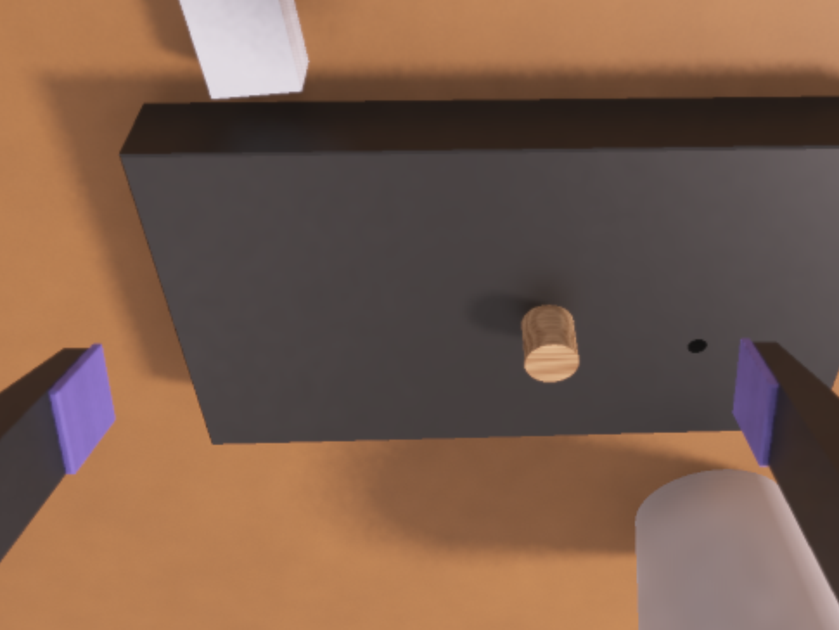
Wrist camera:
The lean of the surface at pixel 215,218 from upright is 90 deg.
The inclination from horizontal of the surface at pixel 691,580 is 83 deg.
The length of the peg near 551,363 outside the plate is 1.3 cm.
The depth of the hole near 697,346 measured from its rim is 0.3 cm.
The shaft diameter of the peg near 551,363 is 1.2 cm.
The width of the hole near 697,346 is 0.5 cm.
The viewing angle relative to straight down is 44 deg.
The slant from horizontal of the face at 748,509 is 83 deg.
